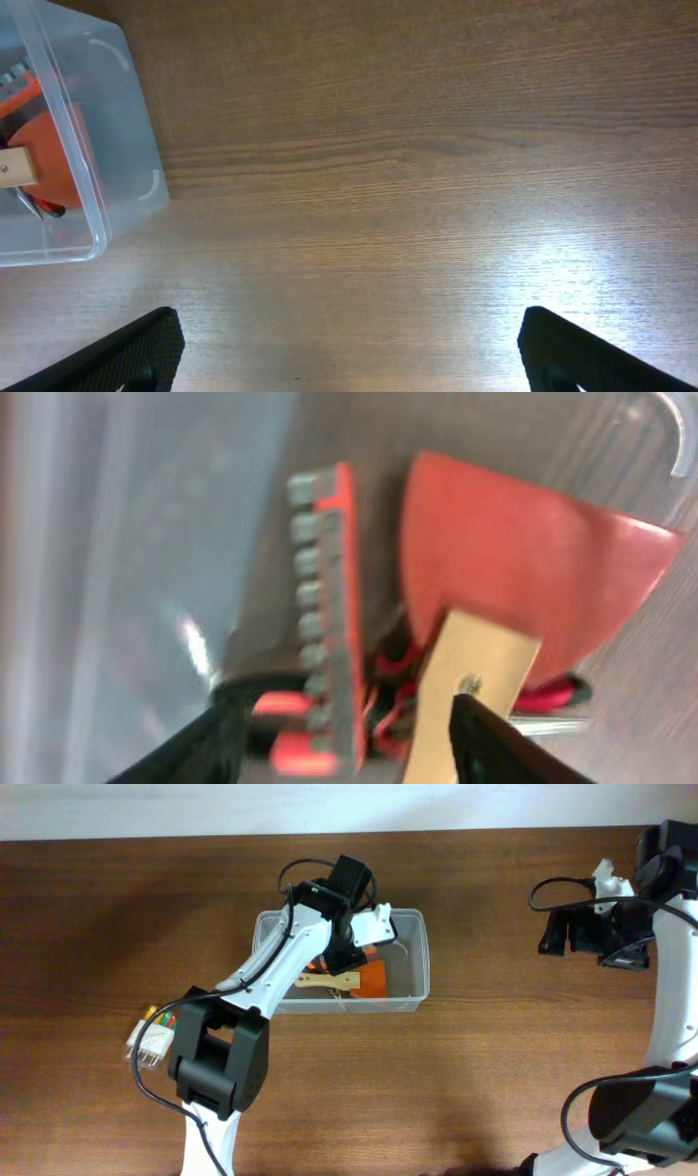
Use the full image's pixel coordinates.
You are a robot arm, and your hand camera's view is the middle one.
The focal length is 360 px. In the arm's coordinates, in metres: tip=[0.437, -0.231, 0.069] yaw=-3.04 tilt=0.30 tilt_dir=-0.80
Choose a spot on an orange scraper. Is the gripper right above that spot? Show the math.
Orange scraper: pixel (512, 555)
Spot straight below the gripper: (378, 627)
Error right in the image ≈ 0.048 m
Error up in the image ≈ 0.039 m
Image right, in the arm's axes = (cos(yaw), sin(yaw)) = (cos(-3.04), sin(-3.04)) = (-0.995, -0.101)
Image up, in the arm's axes = (-sin(yaw), cos(yaw)) = (0.101, -0.995)
Move = error right · image right + error up · image up = 0.048 · (-0.995, -0.101) + 0.039 · (0.101, -0.995) = (-0.044, -0.044) m
Target = tip + move = (0.437, -0.231) + (-0.044, -0.044) = (0.393, -0.275) m
Length of the move = √((-0.044)² + (-0.044)²) = 0.062 m
Lined up (within 0.02 m)? 0.062 ≥ 0.02, so no
